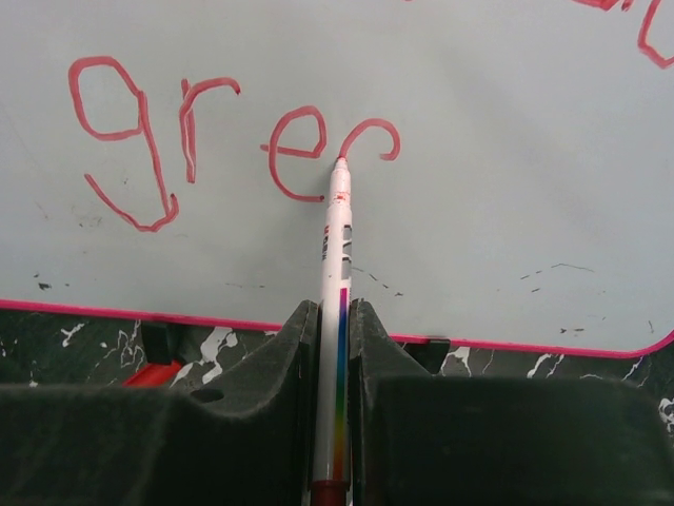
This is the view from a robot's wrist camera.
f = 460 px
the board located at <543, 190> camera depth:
19.6 cm
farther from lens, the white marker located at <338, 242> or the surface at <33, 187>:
The surface at <33, 187>
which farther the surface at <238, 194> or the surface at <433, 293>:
The surface at <433, 293>
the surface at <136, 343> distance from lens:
27.8 cm
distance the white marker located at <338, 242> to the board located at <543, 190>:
10.2 cm
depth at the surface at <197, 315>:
25.6 cm
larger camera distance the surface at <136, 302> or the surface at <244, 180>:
The surface at <136, 302>
